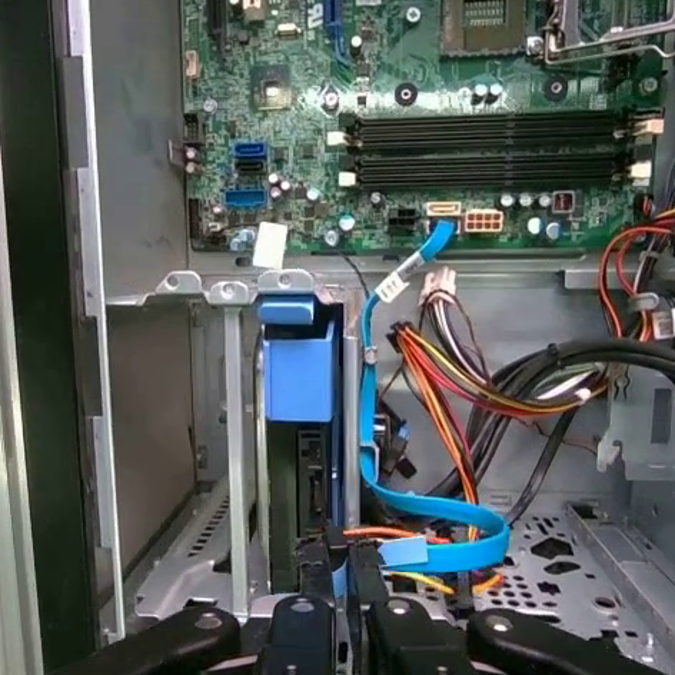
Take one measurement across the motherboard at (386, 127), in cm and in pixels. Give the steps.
Physical size ≈ 24.0 cm
Opposite edges: (185, 127), (661, 127)
Size in the image = 661 - 185 = 476 px
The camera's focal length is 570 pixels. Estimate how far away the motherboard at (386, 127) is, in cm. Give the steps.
Depth = focal length × physical size / size in the image = 570 × 24.0 / 476 = 28.7 cm
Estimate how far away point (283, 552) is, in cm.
19.6
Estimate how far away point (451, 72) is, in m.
0.295
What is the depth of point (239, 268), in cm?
33.1
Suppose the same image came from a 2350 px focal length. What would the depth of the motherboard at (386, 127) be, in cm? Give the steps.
Depth = focal length × physical size / size in the image = 2350 × 24.0 / 476 = 118.5 cm
